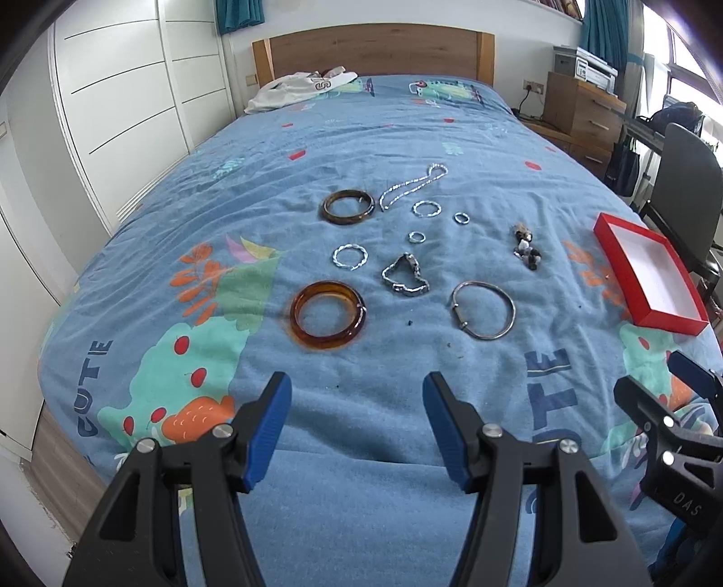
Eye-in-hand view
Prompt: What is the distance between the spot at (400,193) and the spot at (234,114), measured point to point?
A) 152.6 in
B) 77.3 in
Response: B

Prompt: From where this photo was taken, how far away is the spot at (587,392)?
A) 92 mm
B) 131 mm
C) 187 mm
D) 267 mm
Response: C

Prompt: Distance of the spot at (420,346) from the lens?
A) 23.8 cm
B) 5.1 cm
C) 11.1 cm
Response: A

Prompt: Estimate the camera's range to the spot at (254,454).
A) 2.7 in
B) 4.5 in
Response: A

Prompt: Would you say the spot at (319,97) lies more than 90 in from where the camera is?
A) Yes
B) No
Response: B

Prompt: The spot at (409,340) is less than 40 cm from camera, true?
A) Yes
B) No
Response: A

